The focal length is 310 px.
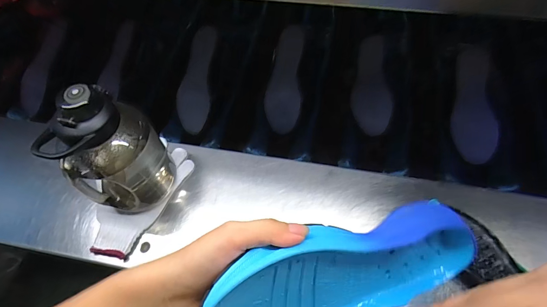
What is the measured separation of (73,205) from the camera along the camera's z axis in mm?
539

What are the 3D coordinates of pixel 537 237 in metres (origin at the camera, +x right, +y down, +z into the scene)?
(0.402, 0.127, 0.470)

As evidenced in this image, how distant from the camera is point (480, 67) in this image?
599 mm

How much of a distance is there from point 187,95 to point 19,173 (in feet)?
1.12

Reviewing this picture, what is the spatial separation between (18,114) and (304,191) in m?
0.67

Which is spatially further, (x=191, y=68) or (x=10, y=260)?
(x=10, y=260)

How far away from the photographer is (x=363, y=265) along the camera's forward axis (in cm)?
26.5

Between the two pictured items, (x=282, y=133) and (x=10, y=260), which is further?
(x=10, y=260)

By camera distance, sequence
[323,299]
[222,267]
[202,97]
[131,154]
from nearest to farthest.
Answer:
[222,267]
[323,299]
[131,154]
[202,97]

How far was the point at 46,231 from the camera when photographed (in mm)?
515

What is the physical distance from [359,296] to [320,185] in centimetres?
27.0

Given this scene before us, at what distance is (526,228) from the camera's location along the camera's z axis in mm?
478

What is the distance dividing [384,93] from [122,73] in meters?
0.56

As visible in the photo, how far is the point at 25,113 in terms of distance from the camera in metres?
0.70

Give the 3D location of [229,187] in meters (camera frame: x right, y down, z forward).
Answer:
(-0.077, 0.059, 0.542)

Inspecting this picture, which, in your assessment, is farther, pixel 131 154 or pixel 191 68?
pixel 191 68

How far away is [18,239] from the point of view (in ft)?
1.66

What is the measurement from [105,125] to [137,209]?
0.17 meters

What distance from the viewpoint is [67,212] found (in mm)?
532

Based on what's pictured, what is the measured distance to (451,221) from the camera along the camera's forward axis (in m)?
0.28

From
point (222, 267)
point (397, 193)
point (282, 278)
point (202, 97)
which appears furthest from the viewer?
point (202, 97)

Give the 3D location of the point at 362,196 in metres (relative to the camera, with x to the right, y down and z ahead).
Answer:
(0.148, 0.072, 0.515)

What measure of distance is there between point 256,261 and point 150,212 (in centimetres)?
36.9
